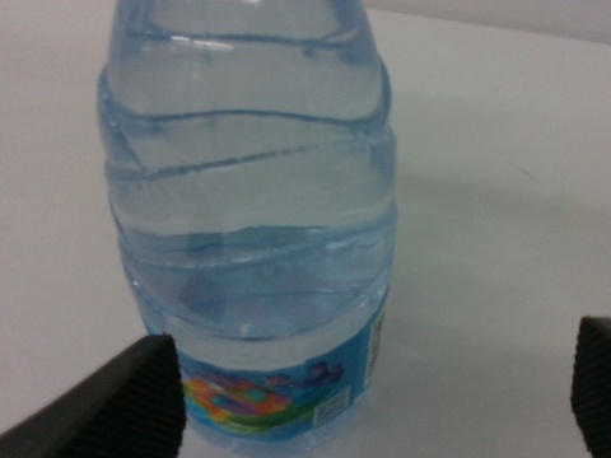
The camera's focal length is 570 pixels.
From the viewpoint of this photo, the bottle at pixel column 256, row 216 is 9 inches away.
The off-center distance of the bottle at pixel column 256, row 216 from the gripper centerline is 2 inches to the left.
